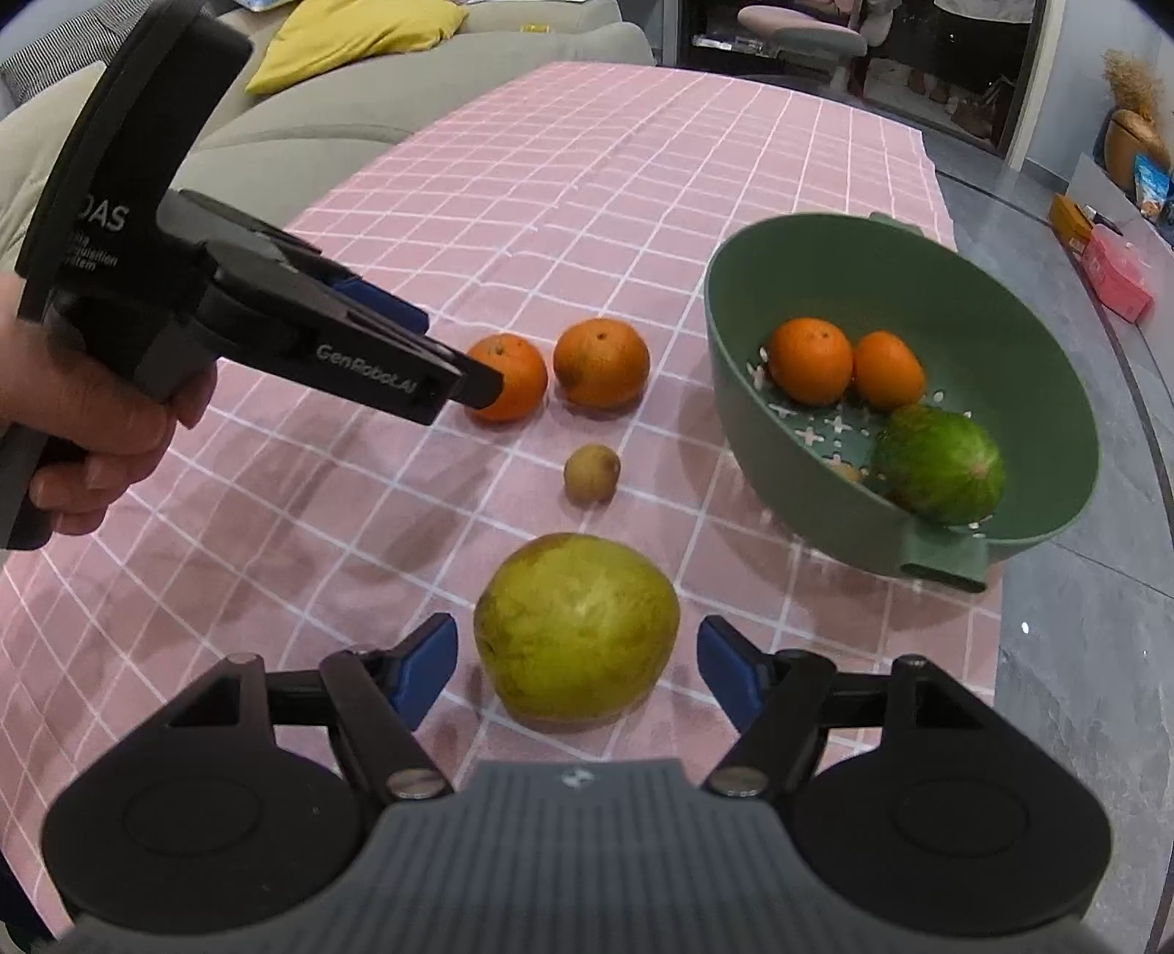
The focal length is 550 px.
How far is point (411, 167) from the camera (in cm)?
46.7
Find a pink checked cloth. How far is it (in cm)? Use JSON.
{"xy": [307, 525], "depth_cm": 24.3}
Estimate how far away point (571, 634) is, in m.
0.128
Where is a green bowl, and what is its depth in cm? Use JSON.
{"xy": [992, 362], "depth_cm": 23.0}
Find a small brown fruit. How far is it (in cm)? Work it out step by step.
Position in the image: (593, 468)
Opposite edges: (592, 444), (592, 503)
Span in pixels = 503 − 444 = 59 px
Actual span ≈ 2.5 cm
Depth = focal length × actual span / span in pixels = 550 × 2.5 / 59 = 23.3 cm
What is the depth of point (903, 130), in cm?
56.6
